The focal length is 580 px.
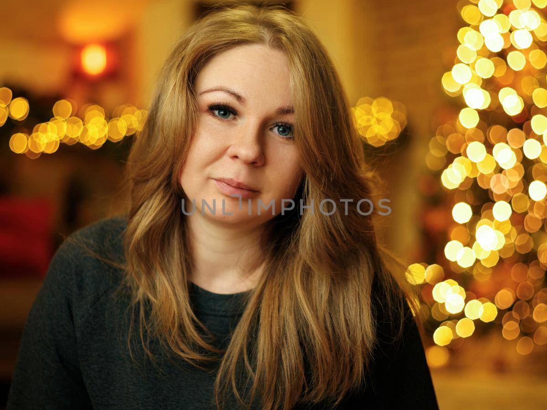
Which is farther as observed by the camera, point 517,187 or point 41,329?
point 517,187

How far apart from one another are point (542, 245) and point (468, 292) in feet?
1.28

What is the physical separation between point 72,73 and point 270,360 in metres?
3.66

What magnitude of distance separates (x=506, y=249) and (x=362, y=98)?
174 cm

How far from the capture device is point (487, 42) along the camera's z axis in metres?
2.66

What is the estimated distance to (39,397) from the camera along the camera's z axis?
105cm

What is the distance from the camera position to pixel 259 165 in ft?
3.21

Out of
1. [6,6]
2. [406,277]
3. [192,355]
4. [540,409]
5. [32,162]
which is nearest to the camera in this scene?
[192,355]

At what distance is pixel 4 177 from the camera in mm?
3146

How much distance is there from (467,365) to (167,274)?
257 cm

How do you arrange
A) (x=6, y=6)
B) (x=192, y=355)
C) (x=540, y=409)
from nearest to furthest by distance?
(x=192, y=355) < (x=540, y=409) < (x=6, y=6)

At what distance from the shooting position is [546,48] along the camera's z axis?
2679mm

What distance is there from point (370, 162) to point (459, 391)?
1793 millimetres

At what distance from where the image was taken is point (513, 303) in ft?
8.74

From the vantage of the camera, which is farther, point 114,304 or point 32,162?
point 32,162

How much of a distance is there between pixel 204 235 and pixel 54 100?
2569mm

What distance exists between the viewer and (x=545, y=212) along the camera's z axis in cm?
261

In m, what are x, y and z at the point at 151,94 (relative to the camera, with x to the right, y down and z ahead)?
(-0.23, -0.21, 1.13)

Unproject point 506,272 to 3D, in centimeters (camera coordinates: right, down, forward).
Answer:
(108, 31, 268)

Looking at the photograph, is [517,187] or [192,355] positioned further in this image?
[517,187]

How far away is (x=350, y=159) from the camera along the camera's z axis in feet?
3.62

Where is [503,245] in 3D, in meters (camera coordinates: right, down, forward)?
(1.05, 0.18, 2.65)

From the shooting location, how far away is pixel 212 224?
1.06 metres
